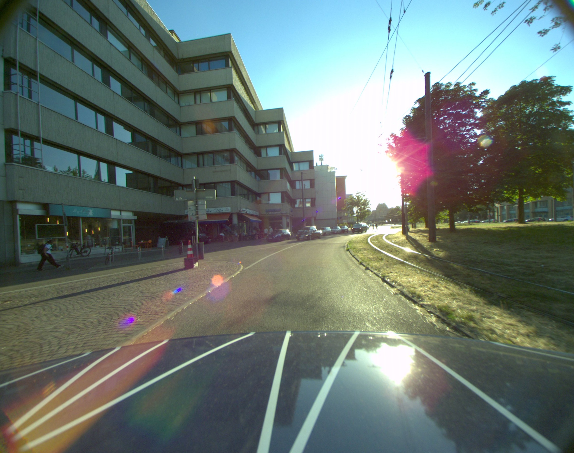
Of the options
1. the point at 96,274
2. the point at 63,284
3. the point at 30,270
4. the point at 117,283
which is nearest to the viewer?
the point at 117,283

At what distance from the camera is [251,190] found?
103 feet

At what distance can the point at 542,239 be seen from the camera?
1040 centimetres

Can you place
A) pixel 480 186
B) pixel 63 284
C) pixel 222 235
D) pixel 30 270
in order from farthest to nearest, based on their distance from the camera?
pixel 222 235 → pixel 480 186 → pixel 30 270 → pixel 63 284

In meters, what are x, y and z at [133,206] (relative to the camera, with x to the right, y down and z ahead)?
(-13.64, -1.76, 18.33)

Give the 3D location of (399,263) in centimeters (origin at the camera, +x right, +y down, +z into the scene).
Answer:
(471, 155, 840)

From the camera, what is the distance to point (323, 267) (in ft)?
27.1

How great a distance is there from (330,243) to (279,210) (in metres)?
16.1

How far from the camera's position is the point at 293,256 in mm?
11604

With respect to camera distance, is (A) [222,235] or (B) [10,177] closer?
(B) [10,177]

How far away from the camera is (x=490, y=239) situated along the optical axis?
465 inches

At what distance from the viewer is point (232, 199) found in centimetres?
2482

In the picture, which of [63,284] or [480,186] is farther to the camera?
[480,186]

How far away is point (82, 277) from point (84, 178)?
12938mm

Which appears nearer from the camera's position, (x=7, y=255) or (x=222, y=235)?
(x=7, y=255)

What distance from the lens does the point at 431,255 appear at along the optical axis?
10212 millimetres

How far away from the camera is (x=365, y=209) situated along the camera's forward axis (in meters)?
77.3

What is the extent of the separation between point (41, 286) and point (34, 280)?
2248mm

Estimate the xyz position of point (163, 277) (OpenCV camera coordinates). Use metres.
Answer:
(-4.61, 1.91, 7.63)

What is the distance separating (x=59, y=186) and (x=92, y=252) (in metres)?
4.84

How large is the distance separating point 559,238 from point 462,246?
4412 millimetres

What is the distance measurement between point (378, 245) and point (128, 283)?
49.9 feet

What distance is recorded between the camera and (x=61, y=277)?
9.58 meters
